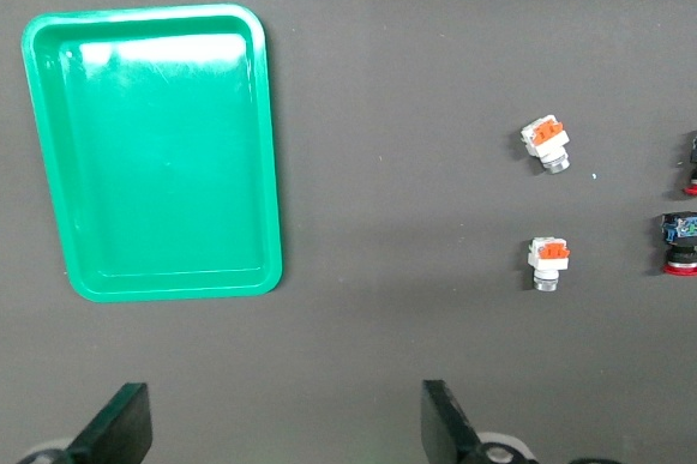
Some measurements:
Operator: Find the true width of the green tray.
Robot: It's about 26.1 cm across.
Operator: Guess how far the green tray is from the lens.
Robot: I'd estimate 53.9 cm.
